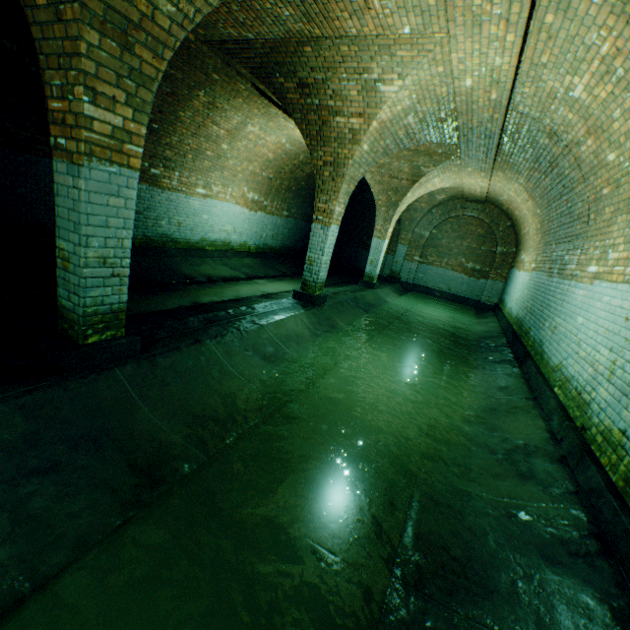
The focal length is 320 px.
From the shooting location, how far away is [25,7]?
235 cm

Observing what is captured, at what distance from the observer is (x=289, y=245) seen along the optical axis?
50.5 ft

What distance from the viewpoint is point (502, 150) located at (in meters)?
7.30

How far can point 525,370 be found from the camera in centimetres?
597

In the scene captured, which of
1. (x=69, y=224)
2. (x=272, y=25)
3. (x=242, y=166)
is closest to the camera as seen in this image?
(x=69, y=224)

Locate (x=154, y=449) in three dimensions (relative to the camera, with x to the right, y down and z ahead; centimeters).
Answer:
(-137, 114, 268)

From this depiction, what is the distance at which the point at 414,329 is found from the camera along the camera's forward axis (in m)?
9.34

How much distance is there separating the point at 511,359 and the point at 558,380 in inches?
88.1

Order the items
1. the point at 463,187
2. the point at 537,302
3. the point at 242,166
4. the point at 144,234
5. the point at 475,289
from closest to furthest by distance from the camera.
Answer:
the point at 537,302, the point at 144,234, the point at 242,166, the point at 463,187, the point at 475,289

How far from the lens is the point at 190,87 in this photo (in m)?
7.16

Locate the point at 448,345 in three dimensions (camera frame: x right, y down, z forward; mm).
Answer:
(3586, 807, 8469)

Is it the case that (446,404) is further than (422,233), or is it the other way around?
(422,233)

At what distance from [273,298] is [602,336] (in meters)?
6.58

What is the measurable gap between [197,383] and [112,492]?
145 centimetres

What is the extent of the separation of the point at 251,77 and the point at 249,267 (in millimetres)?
6509

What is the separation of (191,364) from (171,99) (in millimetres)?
6870

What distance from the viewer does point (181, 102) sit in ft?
24.6

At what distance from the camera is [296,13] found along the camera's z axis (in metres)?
4.21

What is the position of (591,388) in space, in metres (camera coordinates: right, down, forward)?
(3.14, 0.83, 3.58)

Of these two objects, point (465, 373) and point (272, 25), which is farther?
point (465, 373)

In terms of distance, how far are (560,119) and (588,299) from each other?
2.77 meters

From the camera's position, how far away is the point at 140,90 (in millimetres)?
2650

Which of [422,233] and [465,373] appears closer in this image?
[465,373]
